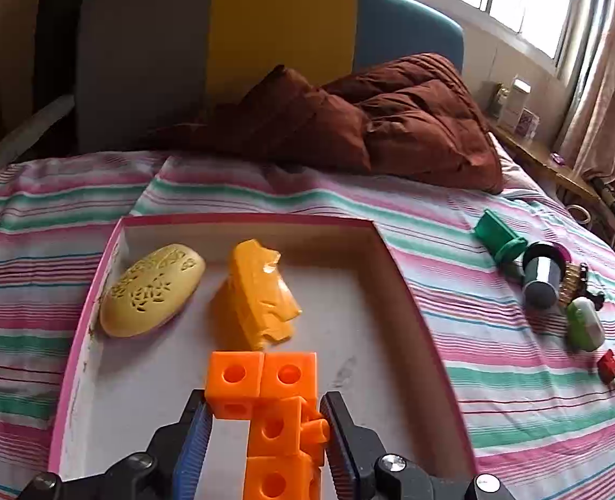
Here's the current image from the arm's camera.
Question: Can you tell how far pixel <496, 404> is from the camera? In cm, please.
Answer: Around 18.1 centimeters.

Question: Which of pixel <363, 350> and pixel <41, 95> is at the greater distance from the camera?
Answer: That would be pixel <41, 95>.

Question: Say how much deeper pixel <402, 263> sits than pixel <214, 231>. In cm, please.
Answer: I'd say 4.6 centimeters.

